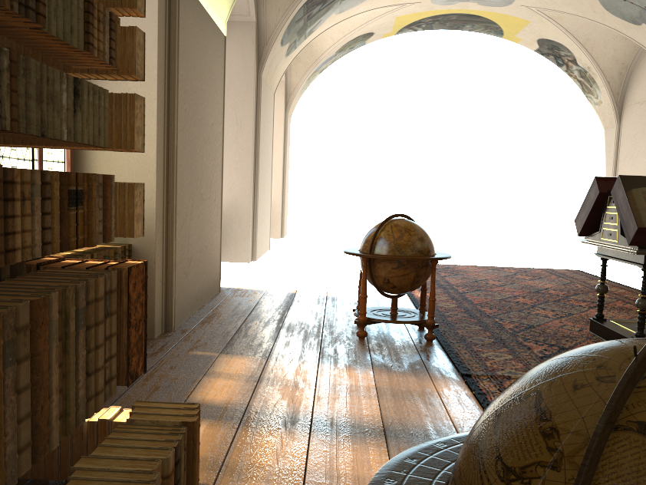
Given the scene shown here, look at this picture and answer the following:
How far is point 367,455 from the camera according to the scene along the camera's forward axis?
4330 mm

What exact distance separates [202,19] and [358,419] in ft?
19.8

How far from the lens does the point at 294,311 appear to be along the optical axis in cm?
936

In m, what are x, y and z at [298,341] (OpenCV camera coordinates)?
(-0.27, 1.10, 7.51)

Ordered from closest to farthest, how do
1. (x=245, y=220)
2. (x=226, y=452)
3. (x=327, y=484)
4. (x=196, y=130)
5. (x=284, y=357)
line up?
(x=327, y=484) < (x=226, y=452) < (x=284, y=357) < (x=196, y=130) < (x=245, y=220)

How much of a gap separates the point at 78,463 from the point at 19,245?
100 cm

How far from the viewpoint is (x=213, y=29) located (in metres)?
9.68

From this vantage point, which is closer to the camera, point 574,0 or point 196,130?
point 196,130

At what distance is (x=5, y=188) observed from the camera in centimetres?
203

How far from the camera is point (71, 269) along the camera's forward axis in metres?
3.13

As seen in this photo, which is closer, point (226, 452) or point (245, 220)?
point (226, 452)

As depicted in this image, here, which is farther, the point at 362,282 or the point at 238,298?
the point at 238,298

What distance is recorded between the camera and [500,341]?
786cm

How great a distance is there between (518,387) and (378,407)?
3959mm

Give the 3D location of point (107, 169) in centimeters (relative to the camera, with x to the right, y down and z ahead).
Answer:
(-230, -77, 727)

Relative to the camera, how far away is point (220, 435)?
4.56 m

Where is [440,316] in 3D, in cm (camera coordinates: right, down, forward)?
(161, 102, 931)

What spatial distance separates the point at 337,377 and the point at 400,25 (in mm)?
19172

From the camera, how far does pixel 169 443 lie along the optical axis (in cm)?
291

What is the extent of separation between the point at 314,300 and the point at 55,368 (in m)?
8.01

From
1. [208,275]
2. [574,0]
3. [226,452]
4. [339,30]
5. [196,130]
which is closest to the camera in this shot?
[226,452]

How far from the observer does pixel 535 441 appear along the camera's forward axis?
4.22ft

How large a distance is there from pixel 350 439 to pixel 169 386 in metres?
1.81
